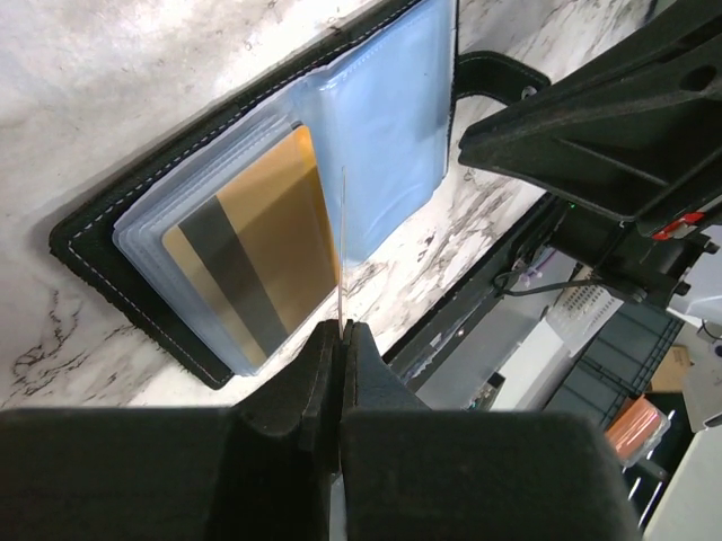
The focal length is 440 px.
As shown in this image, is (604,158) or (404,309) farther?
(404,309)

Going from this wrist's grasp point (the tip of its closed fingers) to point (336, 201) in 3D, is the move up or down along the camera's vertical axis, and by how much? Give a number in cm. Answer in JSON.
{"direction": "up", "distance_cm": 4.6}

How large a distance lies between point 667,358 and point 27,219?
3395 mm

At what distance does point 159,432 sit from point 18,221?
9.3cm

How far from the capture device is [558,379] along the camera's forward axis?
2.541m

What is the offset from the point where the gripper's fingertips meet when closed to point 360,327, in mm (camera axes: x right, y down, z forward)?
(5, -3, -13)

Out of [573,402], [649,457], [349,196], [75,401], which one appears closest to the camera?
[75,401]

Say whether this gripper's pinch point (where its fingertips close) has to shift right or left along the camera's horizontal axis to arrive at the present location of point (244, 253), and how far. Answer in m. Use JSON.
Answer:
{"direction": "left", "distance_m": 0.031}

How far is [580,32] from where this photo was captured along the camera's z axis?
281mm

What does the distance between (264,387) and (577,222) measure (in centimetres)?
47.7

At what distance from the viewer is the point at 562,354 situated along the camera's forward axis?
8.614 ft

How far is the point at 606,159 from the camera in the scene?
171 mm

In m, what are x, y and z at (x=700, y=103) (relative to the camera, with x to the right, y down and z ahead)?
(0.115, -0.059, 0.150)

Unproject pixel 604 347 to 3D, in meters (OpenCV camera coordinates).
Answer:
(1.421, 0.426, 2.607)

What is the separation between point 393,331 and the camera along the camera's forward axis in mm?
327

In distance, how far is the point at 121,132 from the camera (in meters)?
0.104

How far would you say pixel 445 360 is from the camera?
494 millimetres

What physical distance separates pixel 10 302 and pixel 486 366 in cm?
76.4

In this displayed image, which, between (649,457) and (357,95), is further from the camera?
(649,457)

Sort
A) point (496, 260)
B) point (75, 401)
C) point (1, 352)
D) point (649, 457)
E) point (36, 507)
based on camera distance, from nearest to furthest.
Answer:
point (36, 507)
point (1, 352)
point (75, 401)
point (496, 260)
point (649, 457)

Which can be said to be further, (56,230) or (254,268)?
(254,268)

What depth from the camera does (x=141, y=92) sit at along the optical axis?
10.3 centimetres

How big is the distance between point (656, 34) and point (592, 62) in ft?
0.065

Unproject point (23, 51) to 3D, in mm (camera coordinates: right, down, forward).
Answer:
(-65, -43, 83)

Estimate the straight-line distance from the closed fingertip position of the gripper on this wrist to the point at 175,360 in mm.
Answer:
66

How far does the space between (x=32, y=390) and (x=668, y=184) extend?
22.7cm

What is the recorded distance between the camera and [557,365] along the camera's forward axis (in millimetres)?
2586
